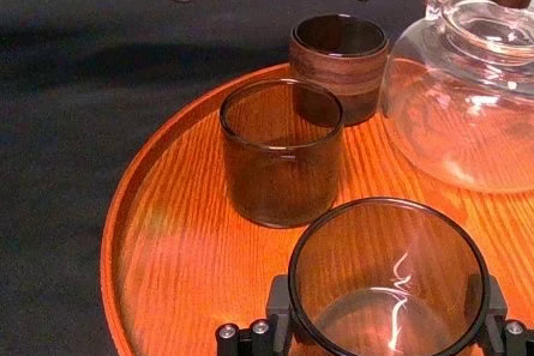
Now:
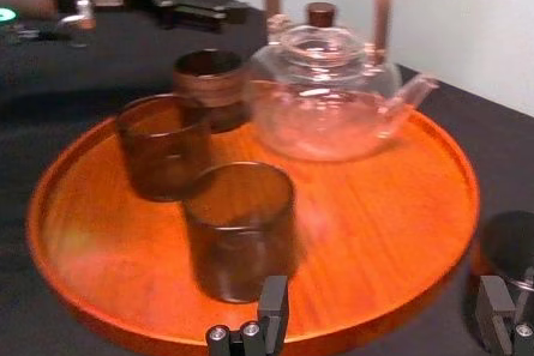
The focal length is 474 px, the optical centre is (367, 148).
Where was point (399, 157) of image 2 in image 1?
out of view
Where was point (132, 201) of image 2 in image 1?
[231, 219]
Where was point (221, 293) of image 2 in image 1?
out of view
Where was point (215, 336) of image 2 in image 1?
on the gripper
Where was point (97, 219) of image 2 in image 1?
[187, 241]
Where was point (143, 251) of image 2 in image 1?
[242, 304]
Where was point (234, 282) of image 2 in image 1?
out of view
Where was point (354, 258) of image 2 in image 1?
out of view
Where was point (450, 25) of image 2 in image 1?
out of view
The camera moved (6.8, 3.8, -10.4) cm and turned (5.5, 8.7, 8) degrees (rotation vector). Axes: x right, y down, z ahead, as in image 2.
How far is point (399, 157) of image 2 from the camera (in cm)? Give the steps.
Same point in image 1: out of view, so can't triangulate
Depth: about 42.8 cm
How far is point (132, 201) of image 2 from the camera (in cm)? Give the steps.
Same point in image 1: (231, 219)
Lens distortion: small
Without the rotation = (231, 219) rotated by (-5.5, -8.7, -8) degrees = (161, 297)
Disparity in y = 297 - 201 = 96 px
Pixels from centre = 297 - 148 = 149 px
Depth = (focal length * move down - pixels from centre * move ahead) / disparity = (474 * 3.8 - 149 * (-10.4)) / 96 = (1801.2 - (-1549.6)) / 96 = 3350.8 / 96 = 34.9 cm
